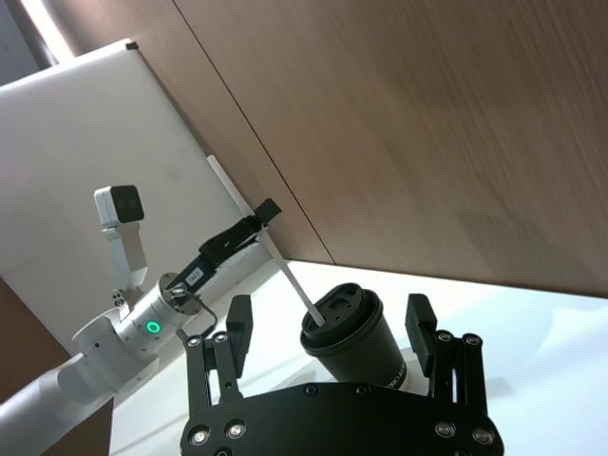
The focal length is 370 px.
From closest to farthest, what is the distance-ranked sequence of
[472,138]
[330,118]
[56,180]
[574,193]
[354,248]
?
[574,193]
[472,138]
[330,118]
[354,248]
[56,180]

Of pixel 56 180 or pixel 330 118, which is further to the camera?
pixel 56 180

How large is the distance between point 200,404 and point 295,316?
52.8cm

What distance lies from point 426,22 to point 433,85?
0.056 meters

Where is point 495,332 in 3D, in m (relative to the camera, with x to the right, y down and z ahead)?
(0.194, 0.107, 0.380)

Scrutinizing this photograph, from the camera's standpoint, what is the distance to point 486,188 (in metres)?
0.371

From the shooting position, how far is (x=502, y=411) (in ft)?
0.998

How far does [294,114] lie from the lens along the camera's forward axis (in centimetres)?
55.3

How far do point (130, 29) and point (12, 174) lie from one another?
39.9 centimetres

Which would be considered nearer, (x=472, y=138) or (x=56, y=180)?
(x=472, y=138)

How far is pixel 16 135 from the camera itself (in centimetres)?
72.5

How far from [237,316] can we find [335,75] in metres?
0.363

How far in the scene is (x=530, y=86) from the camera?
0.284m

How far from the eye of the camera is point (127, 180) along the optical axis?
0.830m

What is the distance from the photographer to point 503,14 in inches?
10.61

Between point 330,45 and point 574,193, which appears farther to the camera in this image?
point 330,45

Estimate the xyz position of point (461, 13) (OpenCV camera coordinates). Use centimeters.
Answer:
(12.2, -16.9, 29.1)

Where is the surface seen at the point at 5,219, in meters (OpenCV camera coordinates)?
(-0.583, -0.016, 0.716)

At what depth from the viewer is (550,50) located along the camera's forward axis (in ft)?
0.852

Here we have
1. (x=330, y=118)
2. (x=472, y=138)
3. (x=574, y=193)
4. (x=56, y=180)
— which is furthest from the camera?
(x=56, y=180)

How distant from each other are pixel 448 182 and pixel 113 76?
2.509ft

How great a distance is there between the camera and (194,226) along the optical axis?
0.903m

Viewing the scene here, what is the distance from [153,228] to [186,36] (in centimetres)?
41.9
